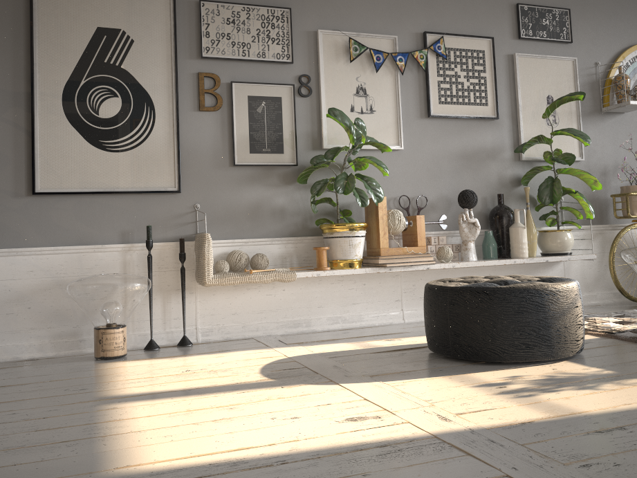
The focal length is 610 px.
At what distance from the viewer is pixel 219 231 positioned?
146 inches

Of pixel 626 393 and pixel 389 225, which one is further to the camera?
pixel 389 225

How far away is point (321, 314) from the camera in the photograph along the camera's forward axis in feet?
12.9

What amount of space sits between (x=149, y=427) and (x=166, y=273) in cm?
171

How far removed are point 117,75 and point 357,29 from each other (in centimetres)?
161

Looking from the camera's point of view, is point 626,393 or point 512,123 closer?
point 626,393

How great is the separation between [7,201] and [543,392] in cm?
282

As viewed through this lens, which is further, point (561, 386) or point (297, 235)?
point (297, 235)

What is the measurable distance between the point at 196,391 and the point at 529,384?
127 centimetres

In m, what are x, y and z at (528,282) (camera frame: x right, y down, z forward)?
(0.93, 0.19, 2.74)

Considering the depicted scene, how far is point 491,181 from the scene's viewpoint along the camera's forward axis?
174 inches

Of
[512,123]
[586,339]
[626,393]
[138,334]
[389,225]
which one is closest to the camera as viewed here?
[626,393]

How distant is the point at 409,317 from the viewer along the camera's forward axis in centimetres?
415

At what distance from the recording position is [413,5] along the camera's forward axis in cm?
422

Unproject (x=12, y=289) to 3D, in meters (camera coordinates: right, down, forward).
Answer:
(-1.66, 0.27, 3.31)

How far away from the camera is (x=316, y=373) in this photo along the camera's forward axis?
8.80 ft

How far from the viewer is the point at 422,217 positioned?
12.9 ft

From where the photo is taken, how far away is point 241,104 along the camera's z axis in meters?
3.75

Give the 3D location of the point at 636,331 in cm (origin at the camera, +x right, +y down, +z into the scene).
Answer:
(167, 48, 329)

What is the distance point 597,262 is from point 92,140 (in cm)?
374

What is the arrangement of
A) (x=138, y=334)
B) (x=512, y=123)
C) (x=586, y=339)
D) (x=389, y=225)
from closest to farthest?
(x=586, y=339)
(x=138, y=334)
(x=389, y=225)
(x=512, y=123)

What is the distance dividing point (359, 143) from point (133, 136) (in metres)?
1.34

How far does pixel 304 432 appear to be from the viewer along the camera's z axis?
1865mm
